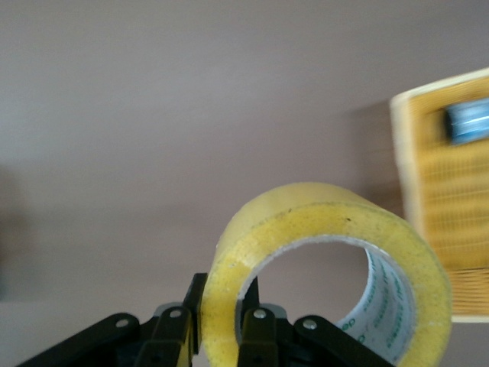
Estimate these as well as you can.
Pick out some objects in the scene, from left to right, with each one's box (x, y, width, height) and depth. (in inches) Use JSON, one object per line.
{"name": "yellow woven basket", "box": [391, 69, 98, 252], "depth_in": 14.8}
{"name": "blue cylindrical object", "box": [445, 98, 44, 47], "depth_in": 12.4}

